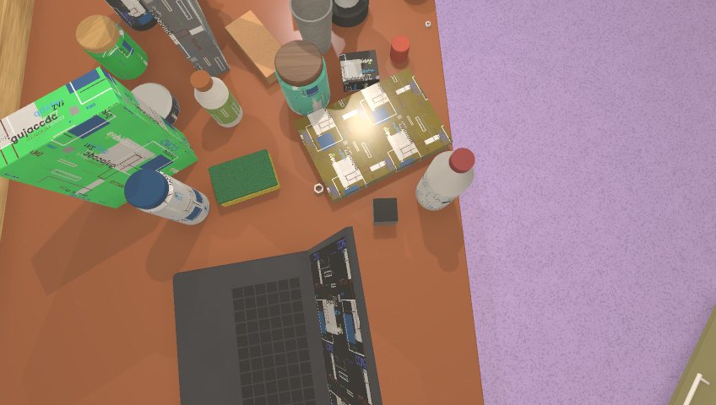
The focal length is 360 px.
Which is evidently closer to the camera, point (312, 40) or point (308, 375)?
point (308, 375)

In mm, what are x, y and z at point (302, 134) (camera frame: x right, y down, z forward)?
(-97, -119, 628)

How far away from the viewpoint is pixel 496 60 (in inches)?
61.09

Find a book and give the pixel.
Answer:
(372,134)

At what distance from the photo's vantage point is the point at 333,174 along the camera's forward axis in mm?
613

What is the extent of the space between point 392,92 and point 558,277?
3.663 feet

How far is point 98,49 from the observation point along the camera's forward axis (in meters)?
0.591

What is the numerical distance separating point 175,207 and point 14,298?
1.168ft

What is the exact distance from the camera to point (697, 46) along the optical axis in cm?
155.9

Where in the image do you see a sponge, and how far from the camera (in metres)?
(244,178), 0.610 metres

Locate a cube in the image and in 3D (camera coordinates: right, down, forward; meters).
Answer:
(384, 211), at (0.044, 0.015, 0.587)

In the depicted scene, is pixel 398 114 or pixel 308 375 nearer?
pixel 308 375

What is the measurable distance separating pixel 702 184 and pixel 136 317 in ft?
6.422

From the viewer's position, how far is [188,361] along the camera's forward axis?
1.861 ft

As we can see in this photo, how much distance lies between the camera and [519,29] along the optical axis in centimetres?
158.2

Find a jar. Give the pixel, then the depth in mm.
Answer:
(111, 46), 600 mm

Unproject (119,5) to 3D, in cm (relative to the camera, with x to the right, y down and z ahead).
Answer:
(-42.5, -35.1, 63.7)

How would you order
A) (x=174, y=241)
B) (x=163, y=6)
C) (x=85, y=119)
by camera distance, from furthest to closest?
(x=174, y=241) → (x=163, y=6) → (x=85, y=119)

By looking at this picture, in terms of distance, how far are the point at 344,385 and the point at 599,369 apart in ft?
4.172

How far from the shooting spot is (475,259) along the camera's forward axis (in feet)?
4.523

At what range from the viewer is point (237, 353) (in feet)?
1.867
